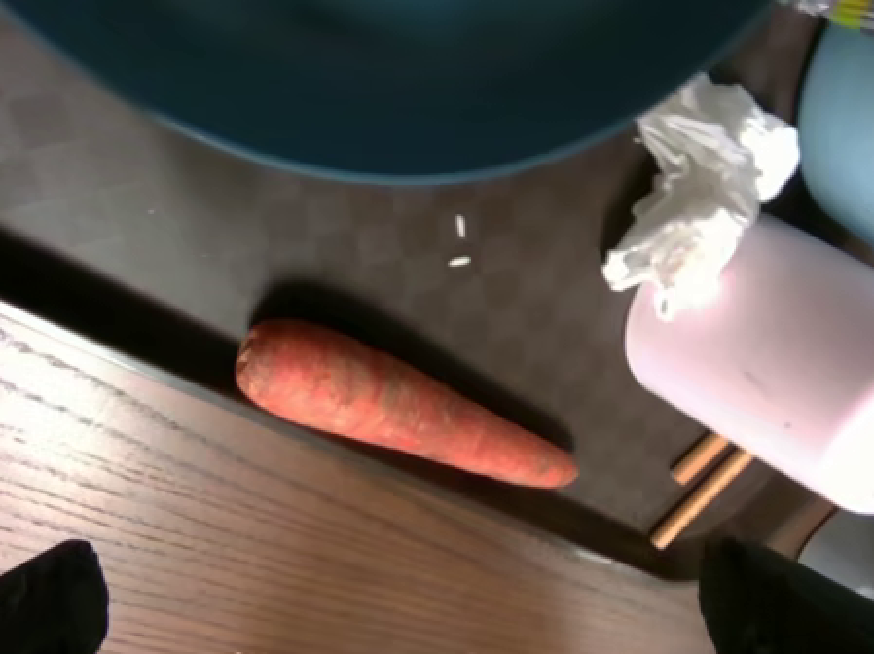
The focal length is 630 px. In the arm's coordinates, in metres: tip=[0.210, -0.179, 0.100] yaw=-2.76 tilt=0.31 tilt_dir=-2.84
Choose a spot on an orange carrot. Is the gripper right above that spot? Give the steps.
Orange carrot: at (318, 378)
Spot straight below the gripper: (292, 322)
Error right in the picture: about 0.005 m
Error up in the picture: about -0.013 m
Picture right, in the arm's axes = (cos(yaw), sin(yaw)) = (cos(-2.76), sin(-2.76)) = (-0.928, -0.372)
Picture up, in the arm's axes = (-sin(yaw), cos(yaw)) = (0.372, -0.928)
Move = error right * picture right + error up * picture up = 0.005 * (-0.928, -0.372) + (-0.013) * (0.372, -0.928) = (-0.009, 0.010) m
Goal = tip + move = (0.210, -0.179) + (-0.009, 0.010) = (0.201, -0.169) m
Distance to move = sqrt((-0.009)^2 + 0.010^2) = 0.013 m
Lined up (within 0.02 m)? 0.013 < 0.02, so yes
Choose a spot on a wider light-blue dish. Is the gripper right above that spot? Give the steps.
Wider light-blue dish: at (357, 88)
Spot straight below the gripper: (292, 322)
Error right in the picture: about 0.017 m
Error up in the picture: about 0.060 m
Picture right, in the arm's axes = (cos(yaw), sin(yaw)) = (cos(-2.76), sin(-2.76)) = (-0.928, -0.372)
Picture up, in the arm's axes = (-sin(yaw), cos(yaw)) = (0.372, -0.928)
Move = error right * picture right + error up * picture up = 0.017 * (-0.928, -0.372) + 0.060 * (0.372, -0.928) = (0.007, -0.062) m
Goal = tip + move = (0.210, -0.179) + (0.007, -0.062) = (0.217, -0.241) m
Distance to move = sqrt(0.007^2 + (-0.062)^2) = 0.062 m
Lined up (within 0.02 m)? 0.062 >= 0.02, so no
